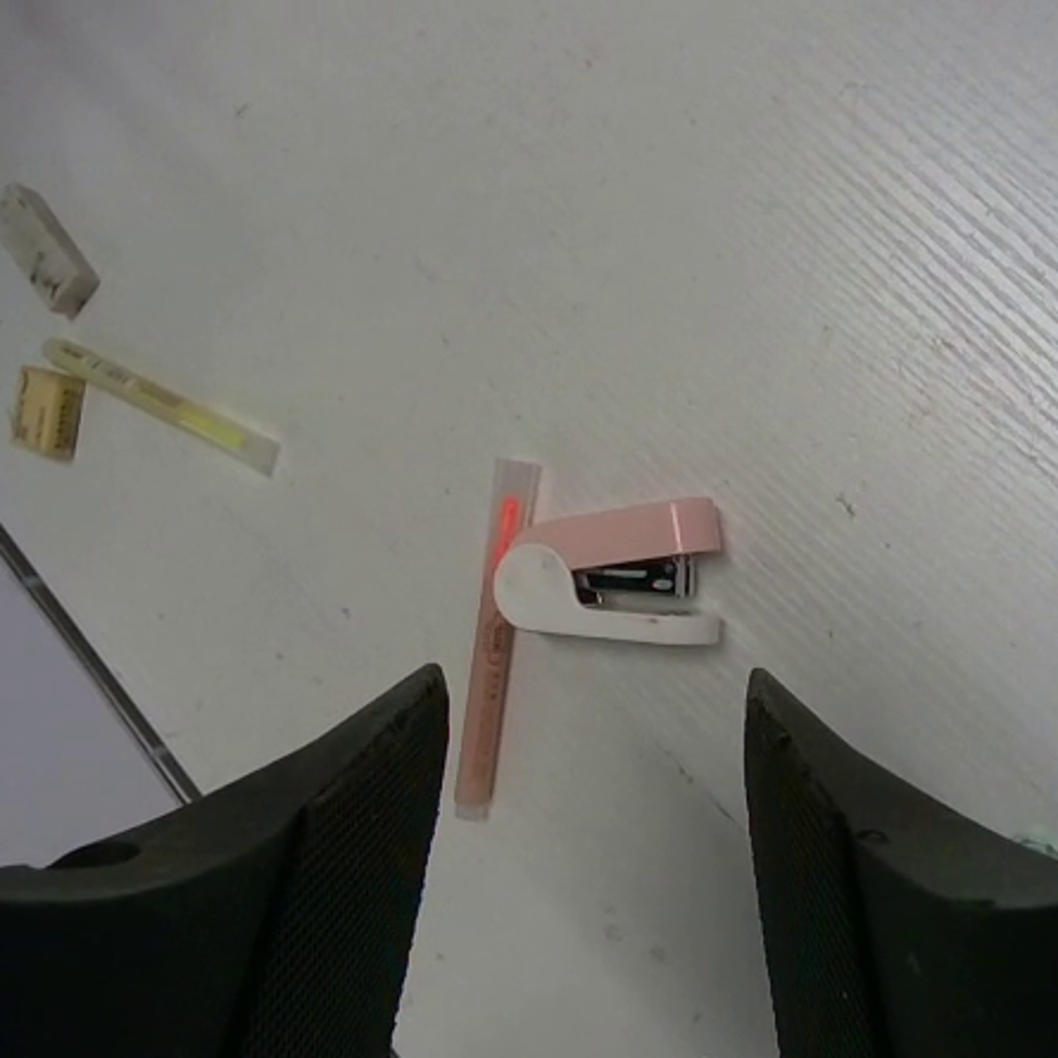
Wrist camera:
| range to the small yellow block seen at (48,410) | 14.3 inches. |
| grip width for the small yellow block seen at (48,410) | 1.0 inches. |
